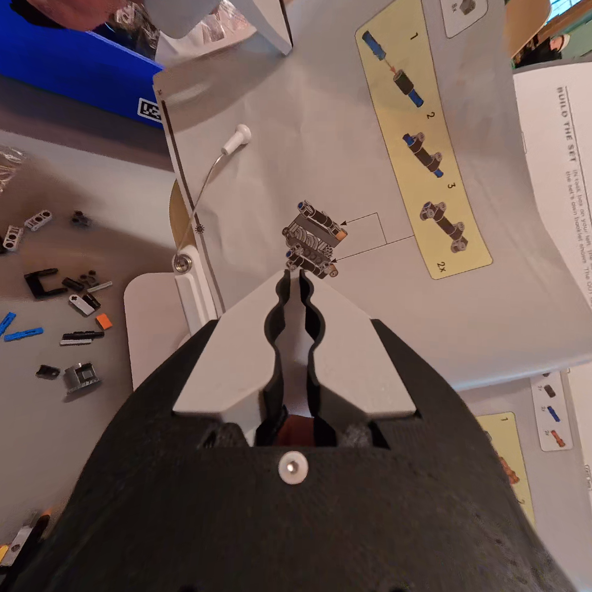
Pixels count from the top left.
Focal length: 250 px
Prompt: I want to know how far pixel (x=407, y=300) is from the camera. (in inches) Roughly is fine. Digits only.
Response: 5

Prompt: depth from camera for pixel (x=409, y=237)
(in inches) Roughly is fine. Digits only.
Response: 5

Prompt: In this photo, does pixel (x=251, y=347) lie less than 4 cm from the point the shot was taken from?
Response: Nope.

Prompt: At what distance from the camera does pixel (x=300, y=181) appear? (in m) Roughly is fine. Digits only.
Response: 0.15

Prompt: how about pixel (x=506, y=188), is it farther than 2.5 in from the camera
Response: Yep.

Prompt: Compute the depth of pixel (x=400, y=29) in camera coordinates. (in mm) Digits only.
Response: 132

